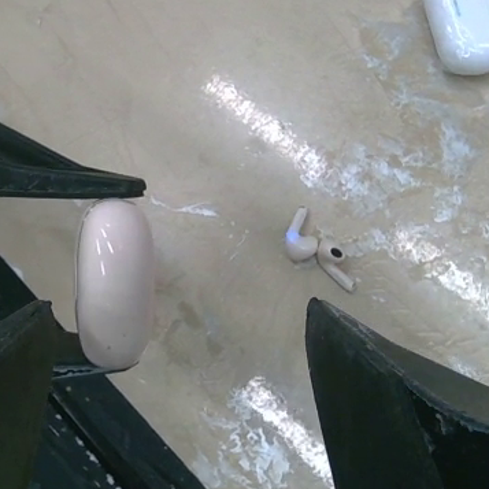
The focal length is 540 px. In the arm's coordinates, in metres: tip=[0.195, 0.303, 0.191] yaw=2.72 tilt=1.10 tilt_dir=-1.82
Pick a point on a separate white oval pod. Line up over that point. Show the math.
Separate white oval pod: at (115, 244)
Where the gripper would land: (282, 333)
Error right in the picture ≈ -0.020 m
Error up in the picture ≈ 0.021 m
Picture right, in the arm's axes = (cos(yaw), sin(yaw)) = (cos(2.72), sin(2.72)) = (-0.912, 0.409)
Picture up, in the arm's axes = (-sin(yaw), cos(yaw)) = (-0.409, -0.912)
Move = error right · picture right + error up · picture up = -0.020 · (-0.912, 0.409) + 0.021 · (-0.409, -0.912) = (0.010, -0.027) m
New position = tip + move = (0.195, 0.303) + (0.010, -0.027) = (0.205, 0.276) m
Distance to move = √(0.010² + (-0.027)²) = 0.029 m
Lined up before moving (within 0.02 m)? 0.029 ≥ 0.02, so no
